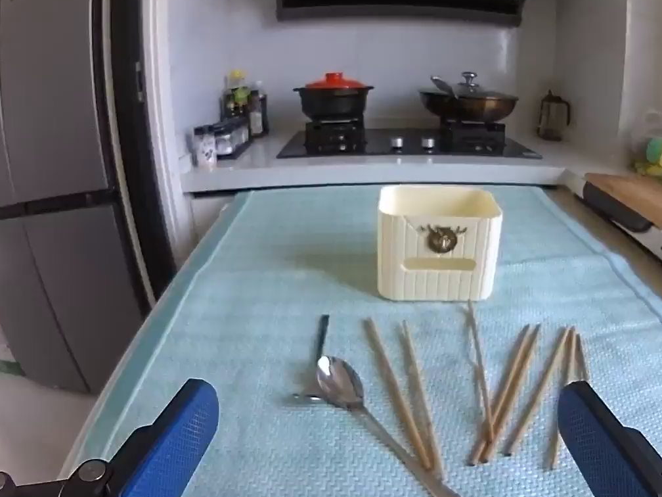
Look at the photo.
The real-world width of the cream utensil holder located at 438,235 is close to 158mm.
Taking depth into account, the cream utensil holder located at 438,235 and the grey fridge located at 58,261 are 1181mm apart.
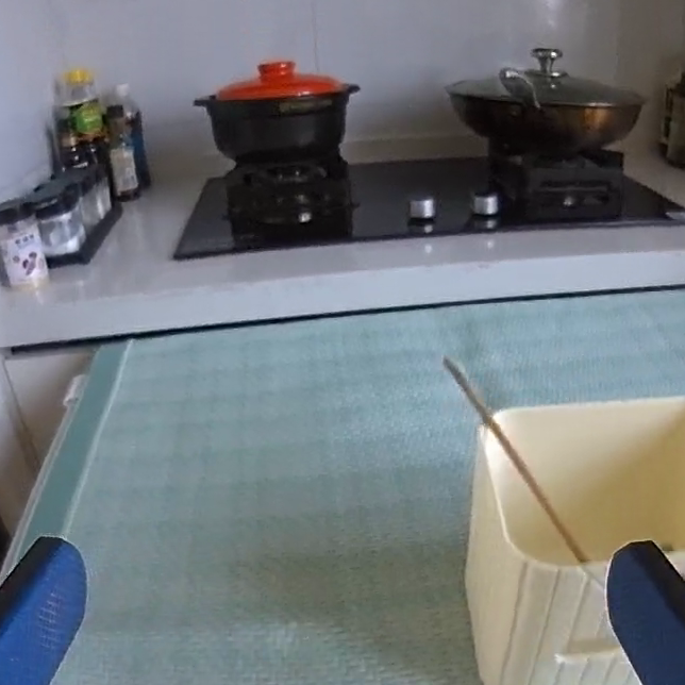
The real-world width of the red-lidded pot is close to 203mm.
